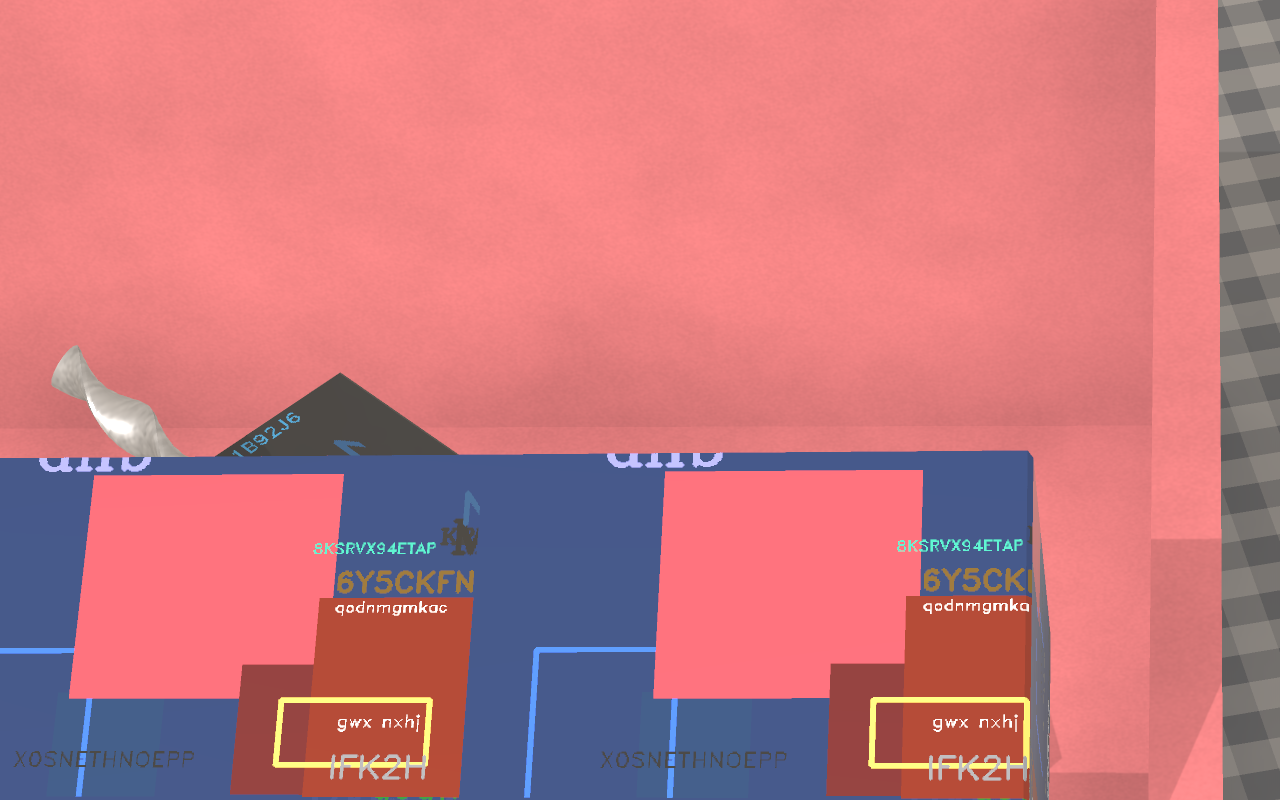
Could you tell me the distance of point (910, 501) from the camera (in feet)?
2.11

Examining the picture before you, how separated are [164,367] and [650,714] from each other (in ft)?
0.88

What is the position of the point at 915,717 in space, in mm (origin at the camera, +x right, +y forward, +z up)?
(38, 628, -44)

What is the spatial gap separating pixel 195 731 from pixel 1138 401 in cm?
27.8

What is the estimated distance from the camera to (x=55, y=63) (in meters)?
0.83

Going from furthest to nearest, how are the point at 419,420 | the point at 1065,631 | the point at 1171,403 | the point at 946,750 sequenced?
the point at 419,420, the point at 1065,631, the point at 1171,403, the point at 946,750

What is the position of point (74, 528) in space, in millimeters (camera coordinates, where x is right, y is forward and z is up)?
(-82, 657, -19)

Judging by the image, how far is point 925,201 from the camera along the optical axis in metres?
0.83

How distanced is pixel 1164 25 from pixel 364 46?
0.15 m

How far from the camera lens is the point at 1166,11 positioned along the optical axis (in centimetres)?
77.2

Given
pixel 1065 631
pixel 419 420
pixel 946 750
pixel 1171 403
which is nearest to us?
pixel 946 750

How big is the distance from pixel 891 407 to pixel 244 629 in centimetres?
24.9

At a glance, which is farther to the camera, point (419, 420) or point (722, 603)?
point (419, 420)

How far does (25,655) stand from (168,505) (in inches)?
1.18

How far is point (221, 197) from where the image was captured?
2.785ft

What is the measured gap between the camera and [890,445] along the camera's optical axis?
870mm

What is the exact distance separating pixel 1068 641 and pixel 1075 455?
0.05 meters

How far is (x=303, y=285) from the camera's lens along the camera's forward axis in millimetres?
862

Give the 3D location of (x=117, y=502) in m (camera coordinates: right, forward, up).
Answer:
(-0.076, 0.658, -0.015)

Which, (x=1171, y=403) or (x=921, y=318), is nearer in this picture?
(x=1171, y=403)

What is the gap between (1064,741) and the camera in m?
0.81

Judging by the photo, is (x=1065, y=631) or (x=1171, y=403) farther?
(x=1065, y=631)

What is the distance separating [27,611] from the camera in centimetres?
65.1
